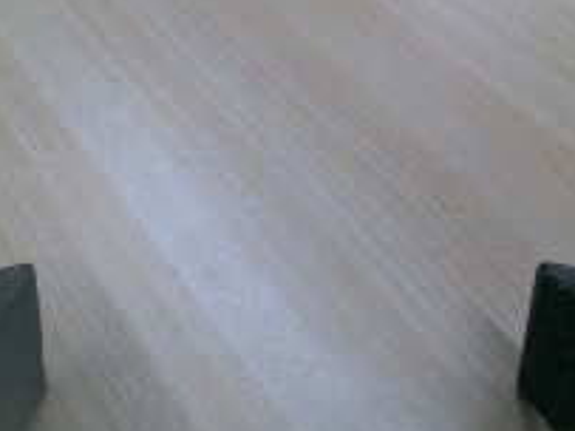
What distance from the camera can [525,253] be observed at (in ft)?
0.391

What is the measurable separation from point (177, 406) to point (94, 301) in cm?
2.4

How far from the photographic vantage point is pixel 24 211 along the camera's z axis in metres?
0.116

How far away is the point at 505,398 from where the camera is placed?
0.339 ft

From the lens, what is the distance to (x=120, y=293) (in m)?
0.108

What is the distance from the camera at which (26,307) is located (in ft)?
0.270

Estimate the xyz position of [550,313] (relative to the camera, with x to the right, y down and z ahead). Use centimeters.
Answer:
(3.5, 1.3, 8.4)

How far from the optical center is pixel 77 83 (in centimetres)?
13.4

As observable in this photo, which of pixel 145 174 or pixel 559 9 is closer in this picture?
pixel 145 174

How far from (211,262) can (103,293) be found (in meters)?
0.020

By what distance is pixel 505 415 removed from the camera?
0.334ft

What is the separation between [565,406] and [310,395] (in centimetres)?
3.8

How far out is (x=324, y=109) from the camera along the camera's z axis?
13.5 cm

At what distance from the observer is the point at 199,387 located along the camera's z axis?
0.328 feet

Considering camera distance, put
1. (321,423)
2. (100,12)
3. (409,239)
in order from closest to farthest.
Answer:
(321,423), (409,239), (100,12)

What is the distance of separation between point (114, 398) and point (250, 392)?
0.023 metres

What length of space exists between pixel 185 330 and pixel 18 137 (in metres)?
0.057

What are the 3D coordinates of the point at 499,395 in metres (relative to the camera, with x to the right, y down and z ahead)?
(0.035, 0.030, 0.104)

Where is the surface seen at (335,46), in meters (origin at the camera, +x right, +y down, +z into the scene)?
(0.010, -0.038, 0.146)

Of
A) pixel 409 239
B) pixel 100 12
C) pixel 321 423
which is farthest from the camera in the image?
pixel 100 12

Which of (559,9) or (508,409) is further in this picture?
(559,9)

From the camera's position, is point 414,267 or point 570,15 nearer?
point 414,267

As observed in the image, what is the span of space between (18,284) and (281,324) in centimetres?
4.6
